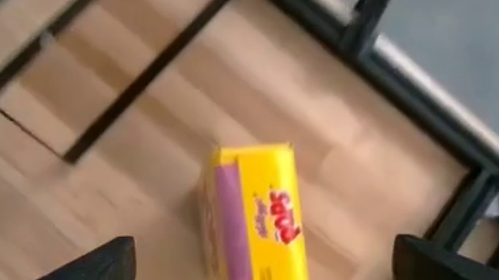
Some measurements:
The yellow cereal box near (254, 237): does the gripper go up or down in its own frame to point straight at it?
Down

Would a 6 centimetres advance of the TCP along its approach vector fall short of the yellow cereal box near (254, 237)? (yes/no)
Yes

